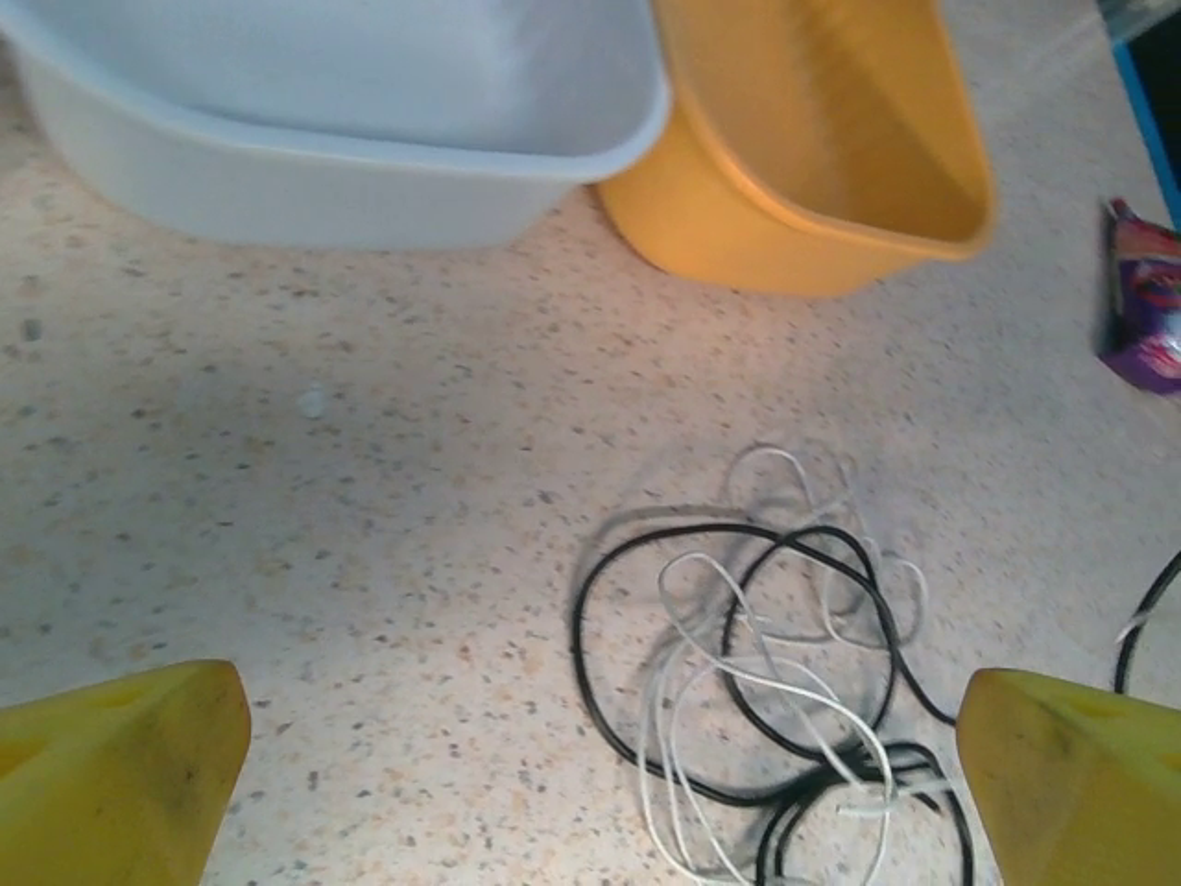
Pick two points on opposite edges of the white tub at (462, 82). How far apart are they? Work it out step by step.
Physical span ≈ 14.7 cm
Edge pixels: (41, 124), (663, 124)
Span in the image = 663 - 41 = 622 px
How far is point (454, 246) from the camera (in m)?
0.217
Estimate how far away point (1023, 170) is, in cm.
45.2
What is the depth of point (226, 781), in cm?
9.1
